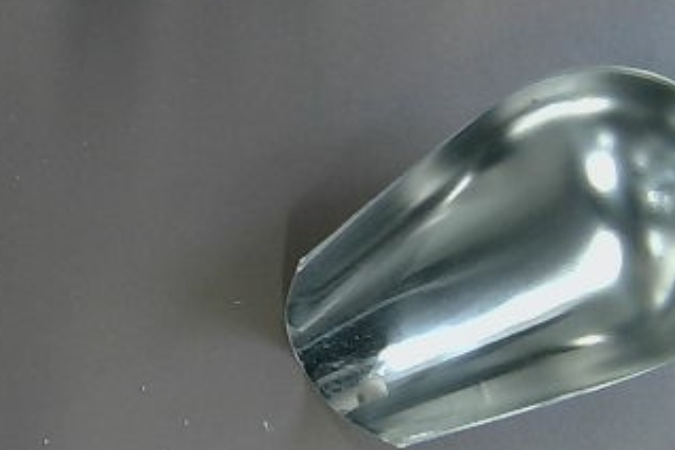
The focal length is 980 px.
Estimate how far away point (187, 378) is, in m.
0.336
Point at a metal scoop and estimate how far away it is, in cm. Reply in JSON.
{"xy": [516, 257], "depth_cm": 31.9}
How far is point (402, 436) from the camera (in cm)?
32.9
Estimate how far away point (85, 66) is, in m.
0.335
